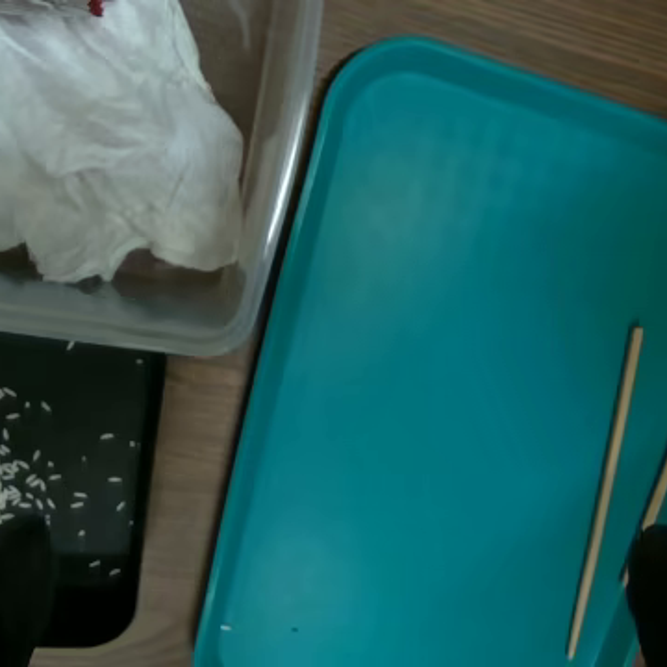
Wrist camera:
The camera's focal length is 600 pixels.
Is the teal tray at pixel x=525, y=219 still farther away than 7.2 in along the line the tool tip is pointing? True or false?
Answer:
true
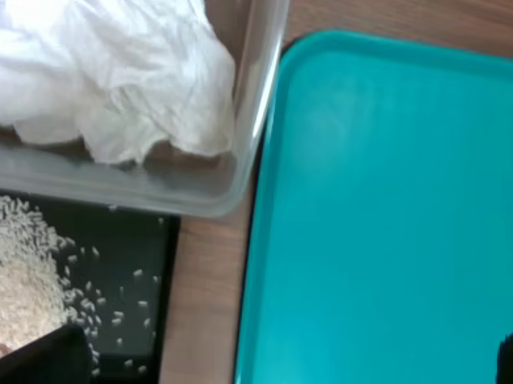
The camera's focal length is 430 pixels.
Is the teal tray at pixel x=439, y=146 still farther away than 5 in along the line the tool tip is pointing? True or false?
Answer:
true
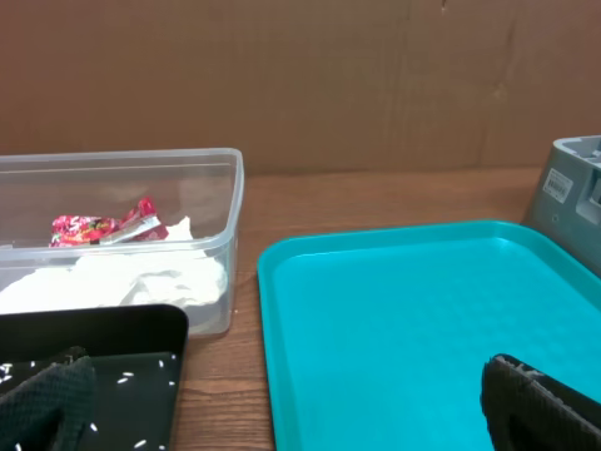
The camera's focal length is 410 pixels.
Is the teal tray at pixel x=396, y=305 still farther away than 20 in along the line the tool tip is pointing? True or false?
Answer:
false
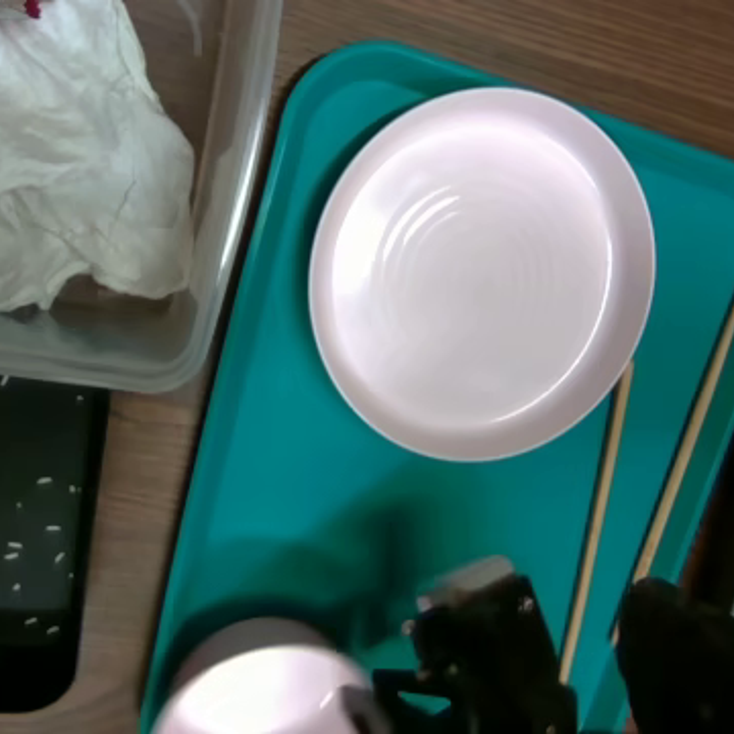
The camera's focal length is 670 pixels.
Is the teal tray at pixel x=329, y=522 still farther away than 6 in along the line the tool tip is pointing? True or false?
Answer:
true
